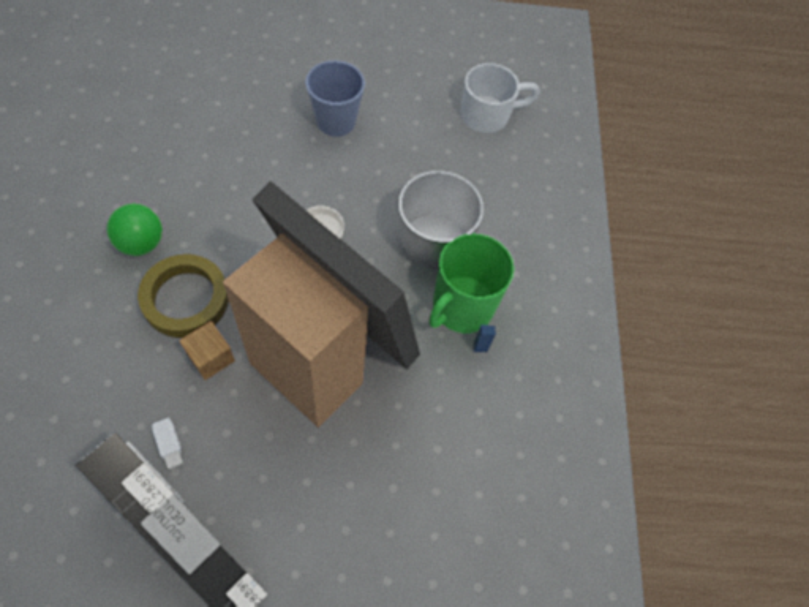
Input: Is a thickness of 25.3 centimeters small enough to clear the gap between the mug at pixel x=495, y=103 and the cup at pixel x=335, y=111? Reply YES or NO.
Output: NO.
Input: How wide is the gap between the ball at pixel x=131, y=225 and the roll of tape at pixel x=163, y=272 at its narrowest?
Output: 2.0 centimeters.
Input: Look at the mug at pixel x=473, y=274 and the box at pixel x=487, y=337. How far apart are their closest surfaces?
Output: 1.3 centimeters.
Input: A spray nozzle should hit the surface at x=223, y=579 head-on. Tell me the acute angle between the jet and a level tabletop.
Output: 64°.
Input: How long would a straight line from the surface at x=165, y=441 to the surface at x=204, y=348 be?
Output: 11.4 centimeters.
